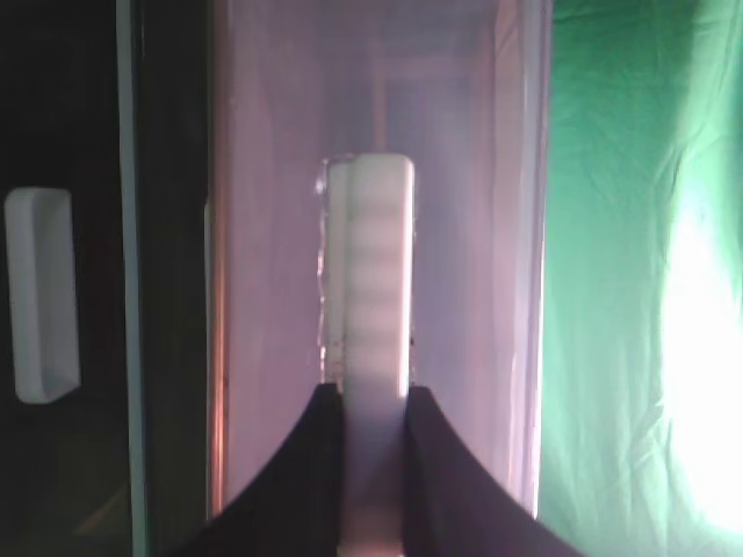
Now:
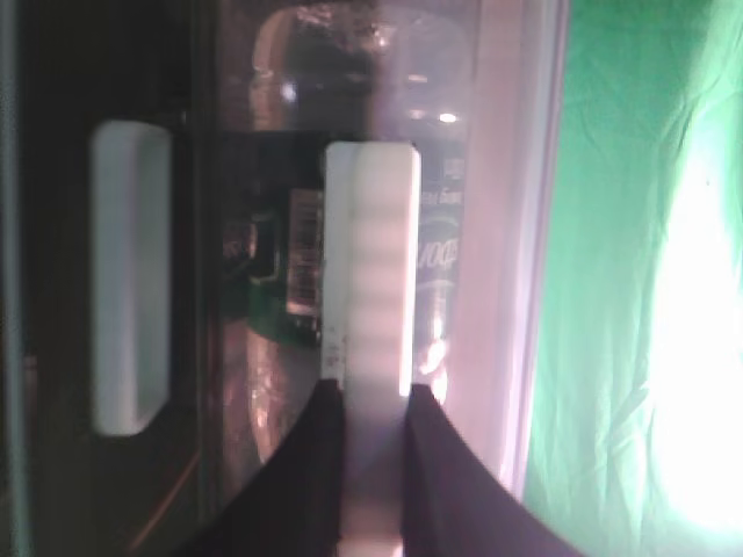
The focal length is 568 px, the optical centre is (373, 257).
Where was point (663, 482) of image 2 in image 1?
[684, 494]
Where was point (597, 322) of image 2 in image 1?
[611, 346]
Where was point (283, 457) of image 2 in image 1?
on the gripper
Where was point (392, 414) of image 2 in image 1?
moved
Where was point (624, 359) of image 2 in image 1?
[638, 379]
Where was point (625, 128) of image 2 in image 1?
[622, 172]
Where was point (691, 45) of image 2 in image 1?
[676, 98]
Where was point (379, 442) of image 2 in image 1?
moved
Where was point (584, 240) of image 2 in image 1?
[593, 273]
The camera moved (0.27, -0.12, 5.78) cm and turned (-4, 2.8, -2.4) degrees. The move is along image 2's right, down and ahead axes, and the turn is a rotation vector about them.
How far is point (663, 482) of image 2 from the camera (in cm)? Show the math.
In image 1: (684, 494)
Lens distortion: small
Without the rotation = (684, 494) rotated by (4, -2.8, 2.4) degrees = (633, 455)
Shift in x = 633 - 663 = -30 px
Pixels from centre = 633 - 373 = 260 px
Depth = (focal length * move right - pixels from centre * move ahead) / shift = (568 * 0.27 - 260 * 5.78) / (-30) = (153.36 - 1502.8) / (-30) = -1349.44 / (-30) = 45.0 cm
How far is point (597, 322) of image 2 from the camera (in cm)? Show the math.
In image 1: (611, 346)
Lens distortion: small
Without the rotation = (611, 346) rotated by (4, -2.8, 2.4) degrees = (574, 313)
Shift in x = 574 - 597 = -23 px
Pixels from centre = 574 - 373 = 201 px
Depth = (focal length * move right - pixels from centre * move ahead) / shift = (568 * 0.27 - 201 * 5.78) / (-23) = (153.36 - 1161.78) / (-23) = -1008.42 / (-23) = 43.8 cm
